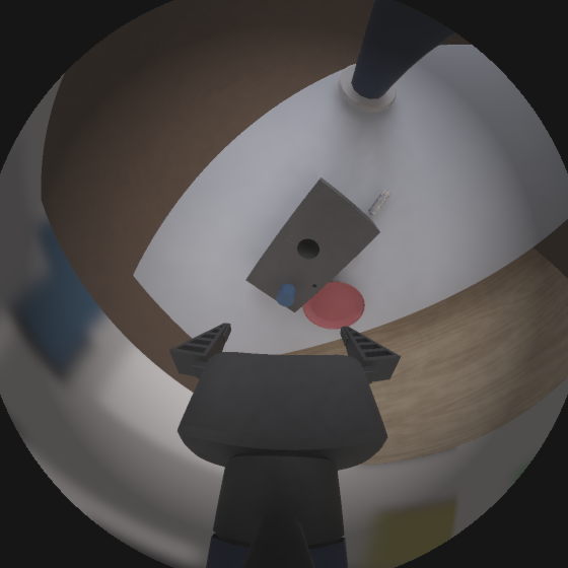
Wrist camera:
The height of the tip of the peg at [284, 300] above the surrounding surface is 3 cm.
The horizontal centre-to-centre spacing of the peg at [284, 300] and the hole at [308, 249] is 9 cm.
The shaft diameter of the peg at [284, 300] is 3 cm.
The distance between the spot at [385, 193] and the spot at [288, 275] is 21 cm.
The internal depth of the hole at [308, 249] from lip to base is 5 cm.
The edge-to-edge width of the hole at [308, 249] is 3 cm.
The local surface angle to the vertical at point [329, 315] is 89°.
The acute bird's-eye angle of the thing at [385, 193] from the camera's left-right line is 62°.
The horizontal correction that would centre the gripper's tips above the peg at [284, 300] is 7 cm.
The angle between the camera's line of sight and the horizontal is 53°.
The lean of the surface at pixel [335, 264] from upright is 90°.
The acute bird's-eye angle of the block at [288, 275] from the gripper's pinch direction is 57°.
